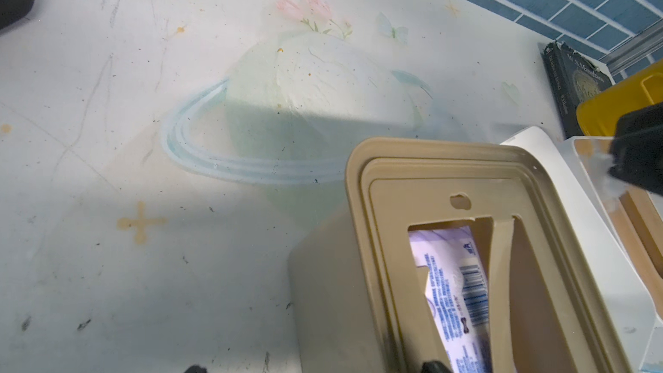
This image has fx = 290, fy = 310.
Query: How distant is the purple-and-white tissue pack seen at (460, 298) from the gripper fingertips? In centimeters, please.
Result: About 7.1 cm.
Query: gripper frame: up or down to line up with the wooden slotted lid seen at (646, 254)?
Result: Down.
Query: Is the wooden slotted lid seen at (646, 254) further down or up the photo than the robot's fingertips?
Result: Up.
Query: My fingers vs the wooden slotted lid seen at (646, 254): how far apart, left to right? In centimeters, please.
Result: Right 31.4 cm.
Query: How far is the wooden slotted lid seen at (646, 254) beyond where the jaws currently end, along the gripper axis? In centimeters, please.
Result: About 16.0 cm.
